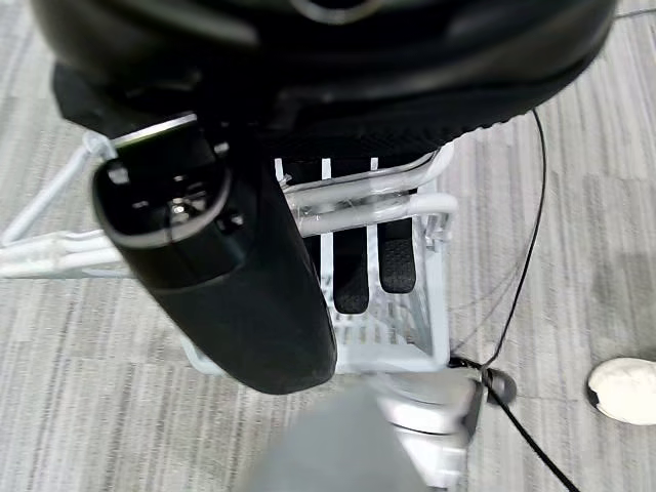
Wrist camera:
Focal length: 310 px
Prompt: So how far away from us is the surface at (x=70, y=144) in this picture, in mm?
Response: 693 mm.

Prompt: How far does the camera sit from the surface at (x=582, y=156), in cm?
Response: 71.5 cm.

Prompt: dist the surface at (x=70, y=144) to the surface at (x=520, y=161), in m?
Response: 1.015 m.

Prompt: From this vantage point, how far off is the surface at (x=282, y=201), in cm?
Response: 6.1 cm.

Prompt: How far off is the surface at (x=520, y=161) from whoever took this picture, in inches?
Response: 27.9 in.

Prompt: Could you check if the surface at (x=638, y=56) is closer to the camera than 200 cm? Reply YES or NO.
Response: YES.

